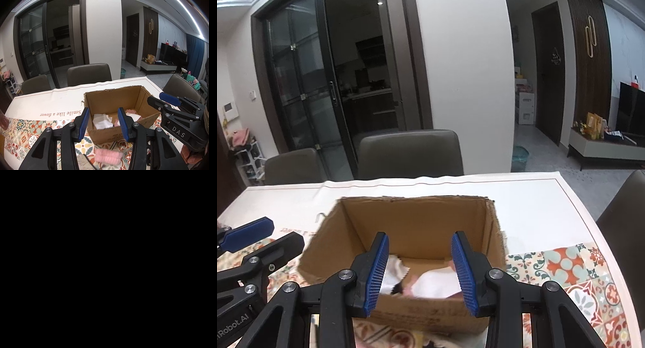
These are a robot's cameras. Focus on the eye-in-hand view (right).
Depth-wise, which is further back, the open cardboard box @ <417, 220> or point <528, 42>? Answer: point <528, 42>
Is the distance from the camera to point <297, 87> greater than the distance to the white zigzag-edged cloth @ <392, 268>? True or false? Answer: true
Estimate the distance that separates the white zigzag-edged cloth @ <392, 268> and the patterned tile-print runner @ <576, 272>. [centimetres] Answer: 35
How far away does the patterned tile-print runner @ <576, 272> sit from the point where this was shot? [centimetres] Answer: 26
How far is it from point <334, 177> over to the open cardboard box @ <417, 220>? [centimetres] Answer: 182
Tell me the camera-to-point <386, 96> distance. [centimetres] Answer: 315
